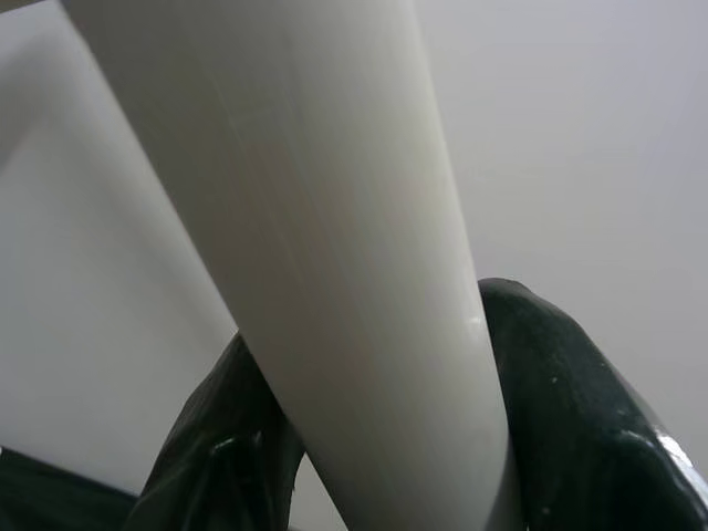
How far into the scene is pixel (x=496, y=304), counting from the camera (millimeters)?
approx. 73 mm
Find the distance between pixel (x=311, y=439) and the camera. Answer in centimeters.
approx. 6.4 cm
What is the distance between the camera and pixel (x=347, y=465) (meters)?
approx. 0.062 m
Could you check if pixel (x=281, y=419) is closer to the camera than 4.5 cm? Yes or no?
no
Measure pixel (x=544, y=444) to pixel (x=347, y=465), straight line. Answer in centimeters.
approx. 2.7 cm
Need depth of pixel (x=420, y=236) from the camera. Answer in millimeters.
approx. 55 mm
